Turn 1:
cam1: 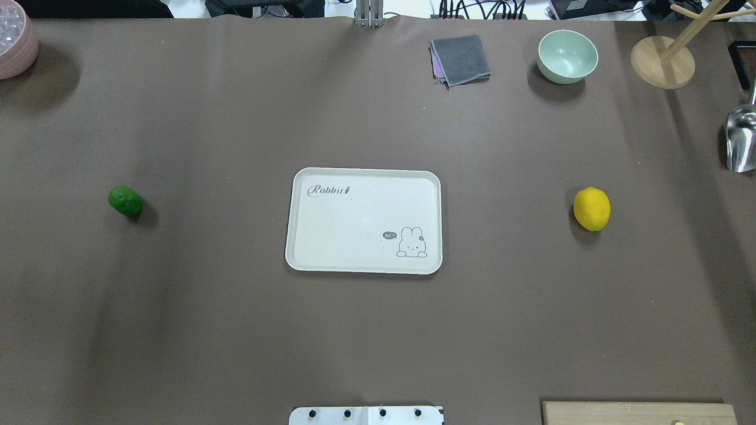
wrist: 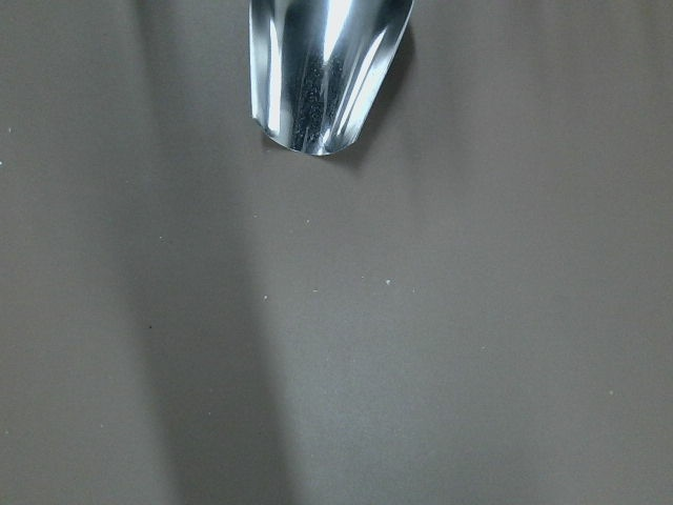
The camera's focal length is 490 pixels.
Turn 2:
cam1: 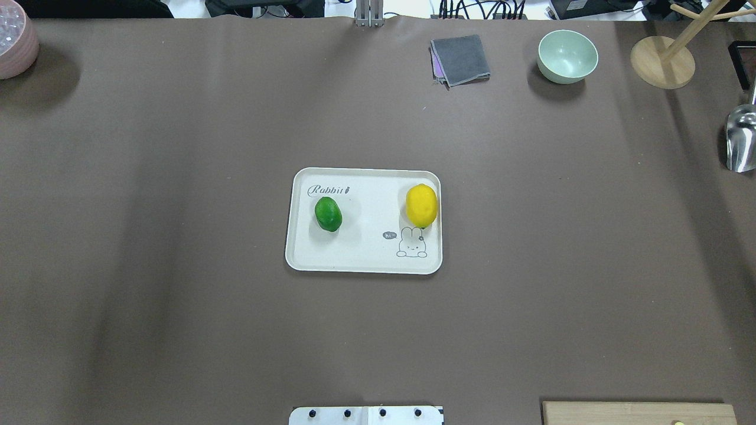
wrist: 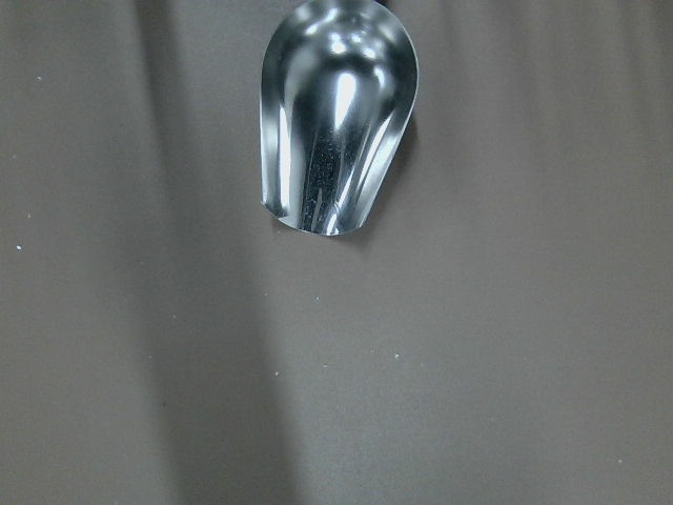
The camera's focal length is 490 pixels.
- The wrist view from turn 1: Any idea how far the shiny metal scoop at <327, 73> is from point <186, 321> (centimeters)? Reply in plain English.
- It comes to 19.0 centimetres.
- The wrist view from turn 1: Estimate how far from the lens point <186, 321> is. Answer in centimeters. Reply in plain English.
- It's roughly 33.7 centimetres from the lens.
